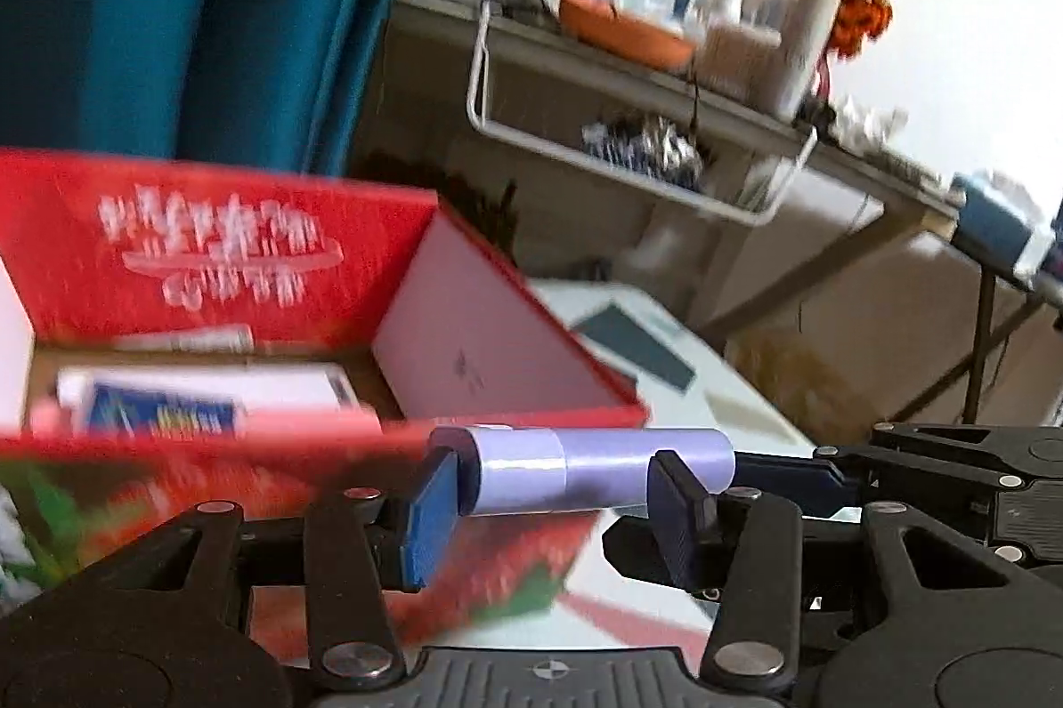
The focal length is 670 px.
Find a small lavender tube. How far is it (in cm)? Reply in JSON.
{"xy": [512, 470], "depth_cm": 14.8}
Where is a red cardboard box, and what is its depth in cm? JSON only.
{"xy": [28, 265], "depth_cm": 28.9}
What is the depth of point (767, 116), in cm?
63.8
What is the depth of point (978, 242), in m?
0.696
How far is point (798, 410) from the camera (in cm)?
117.8
